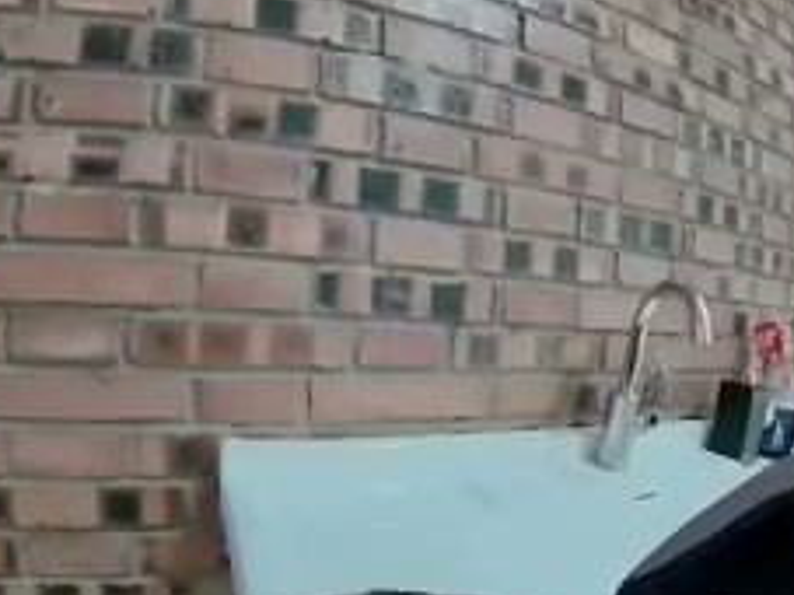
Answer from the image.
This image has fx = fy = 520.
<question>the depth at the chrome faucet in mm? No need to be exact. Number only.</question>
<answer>663</answer>
